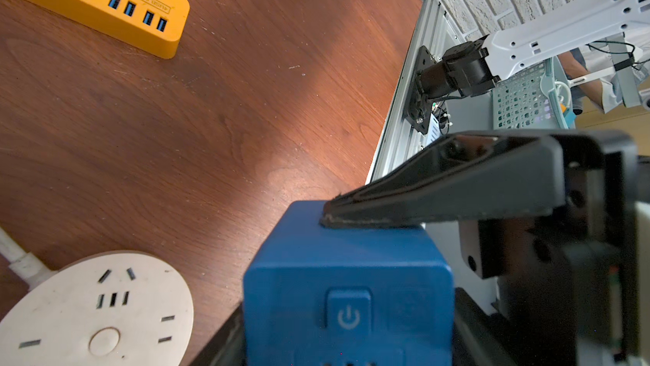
1. Please estimate the fingertips' distance from the blue cube plug near (348, 295). I need it in millimeters. Return JSON.
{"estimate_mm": 31}
2. how far ahead along the gripper direction is the round beige socket near (85, 316)
I need it in millimeters. Return JSON.
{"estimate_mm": 37}
3. how far left right up down to get on the round beige socket near (85, 316)
I need it in millimeters. Return JSON. Count right and down as positive.
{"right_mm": -167, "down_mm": 74}
